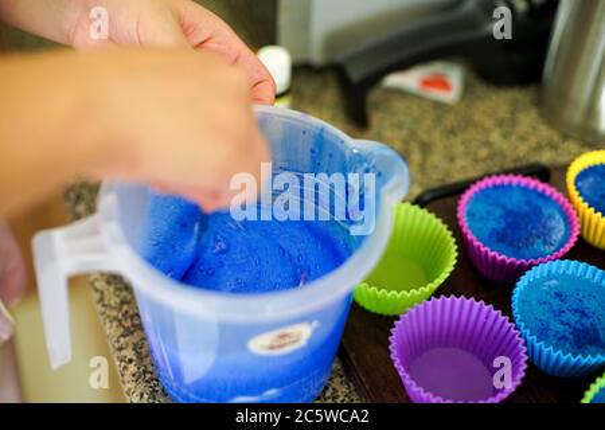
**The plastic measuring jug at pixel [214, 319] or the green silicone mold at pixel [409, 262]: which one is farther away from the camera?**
green silicone mold

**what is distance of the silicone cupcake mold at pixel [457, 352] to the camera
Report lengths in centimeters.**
61.7

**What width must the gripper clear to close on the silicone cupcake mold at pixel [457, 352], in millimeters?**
72

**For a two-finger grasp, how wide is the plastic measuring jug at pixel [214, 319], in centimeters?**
13.6

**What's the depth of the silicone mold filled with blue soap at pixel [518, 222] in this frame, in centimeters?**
66.2

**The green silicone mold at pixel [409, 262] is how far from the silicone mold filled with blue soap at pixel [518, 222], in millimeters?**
66

